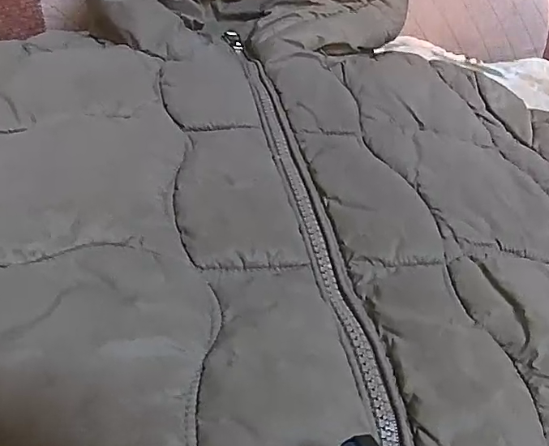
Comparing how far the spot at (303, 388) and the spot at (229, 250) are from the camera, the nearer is the spot at (303, 388).
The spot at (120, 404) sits 0.123m from the camera.
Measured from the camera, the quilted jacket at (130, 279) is 0.161m away.
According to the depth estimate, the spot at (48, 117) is 0.231m from the camera.
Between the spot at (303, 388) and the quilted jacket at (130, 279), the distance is 0.067m.
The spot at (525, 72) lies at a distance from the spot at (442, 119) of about 0.333m.
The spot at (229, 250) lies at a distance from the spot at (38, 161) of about 0.096m.
